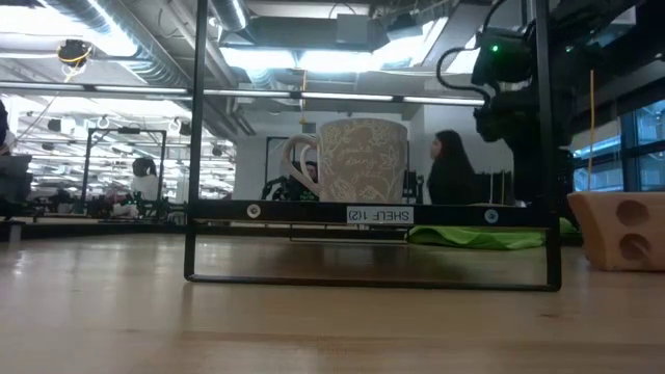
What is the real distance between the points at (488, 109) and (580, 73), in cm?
13.9
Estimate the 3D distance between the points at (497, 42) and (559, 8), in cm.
7.5
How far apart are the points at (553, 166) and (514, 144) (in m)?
0.052
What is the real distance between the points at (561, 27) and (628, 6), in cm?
10.1
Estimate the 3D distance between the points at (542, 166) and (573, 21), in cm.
18.3
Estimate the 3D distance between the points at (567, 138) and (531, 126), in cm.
6.4
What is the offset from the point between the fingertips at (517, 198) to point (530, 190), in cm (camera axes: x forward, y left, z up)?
-0.5, -1.3, 1.0
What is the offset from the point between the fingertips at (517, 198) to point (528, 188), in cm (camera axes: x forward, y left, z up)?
-1.1, -0.6, 1.3
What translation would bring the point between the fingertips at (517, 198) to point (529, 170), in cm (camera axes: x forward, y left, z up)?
-1.2, -0.7, 3.5
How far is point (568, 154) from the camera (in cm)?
45.6
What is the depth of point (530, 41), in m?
0.441
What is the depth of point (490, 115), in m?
0.402
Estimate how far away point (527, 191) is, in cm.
41.8
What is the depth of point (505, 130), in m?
0.473
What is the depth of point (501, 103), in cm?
38.4
